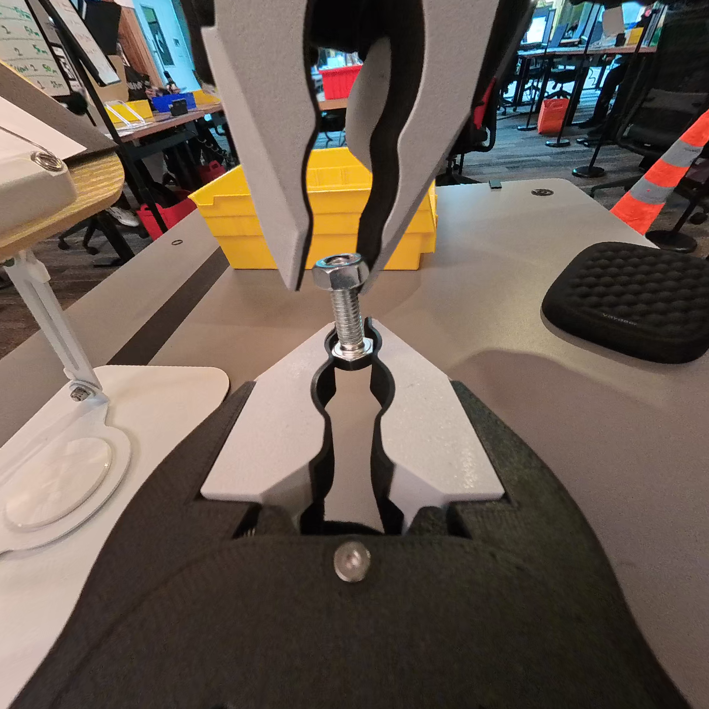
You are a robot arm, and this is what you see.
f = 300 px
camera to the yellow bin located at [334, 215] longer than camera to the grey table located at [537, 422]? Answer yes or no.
Yes.
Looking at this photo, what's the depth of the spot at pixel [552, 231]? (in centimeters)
Approximately 42.0 cm.
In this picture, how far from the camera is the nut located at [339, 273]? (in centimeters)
Approximately 9.3 cm.
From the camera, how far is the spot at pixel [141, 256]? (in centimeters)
Approximately 49.8 cm.
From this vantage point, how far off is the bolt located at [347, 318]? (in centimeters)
Approximately 10.6 cm.
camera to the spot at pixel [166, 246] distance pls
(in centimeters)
Approximately 52.0 cm.
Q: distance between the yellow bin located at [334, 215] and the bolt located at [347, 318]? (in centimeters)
Approximately 27.4 cm.
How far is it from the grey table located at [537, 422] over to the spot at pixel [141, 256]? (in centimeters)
Approximately 60.3 cm.
